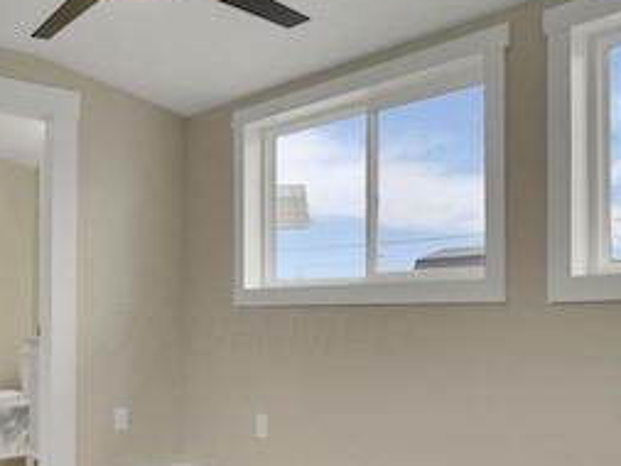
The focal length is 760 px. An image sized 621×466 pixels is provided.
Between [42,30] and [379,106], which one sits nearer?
[42,30]

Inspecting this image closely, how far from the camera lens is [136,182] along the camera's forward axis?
4.39 m

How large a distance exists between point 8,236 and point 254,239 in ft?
9.28

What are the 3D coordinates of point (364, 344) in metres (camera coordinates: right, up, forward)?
(0.25, -0.53, 3.58)

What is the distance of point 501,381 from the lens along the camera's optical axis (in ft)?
9.94

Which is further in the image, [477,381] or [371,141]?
[371,141]

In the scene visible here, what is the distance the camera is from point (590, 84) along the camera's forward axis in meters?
3.00

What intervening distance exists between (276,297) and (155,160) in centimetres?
117

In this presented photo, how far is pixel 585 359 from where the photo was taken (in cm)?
280

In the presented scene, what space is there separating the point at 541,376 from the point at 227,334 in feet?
6.30

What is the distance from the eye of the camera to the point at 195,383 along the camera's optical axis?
4430mm

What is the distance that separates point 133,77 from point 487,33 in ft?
6.22

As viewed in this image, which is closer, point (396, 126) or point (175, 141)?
point (396, 126)

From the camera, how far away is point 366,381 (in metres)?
3.54

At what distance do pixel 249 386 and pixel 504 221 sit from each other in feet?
5.71

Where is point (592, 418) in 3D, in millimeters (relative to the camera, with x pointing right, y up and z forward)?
(1003, -671, 2752)

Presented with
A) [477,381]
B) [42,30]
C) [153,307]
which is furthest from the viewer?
[153,307]

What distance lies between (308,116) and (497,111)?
49.7 inches

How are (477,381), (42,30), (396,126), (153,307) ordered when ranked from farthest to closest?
(153,307)
(396,126)
(477,381)
(42,30)

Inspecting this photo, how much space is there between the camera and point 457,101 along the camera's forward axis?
3.49 metres

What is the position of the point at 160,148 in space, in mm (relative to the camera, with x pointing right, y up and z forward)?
(-894, 486, 4552)

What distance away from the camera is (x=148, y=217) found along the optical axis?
14.5ft

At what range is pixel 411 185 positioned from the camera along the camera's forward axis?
3630 mm
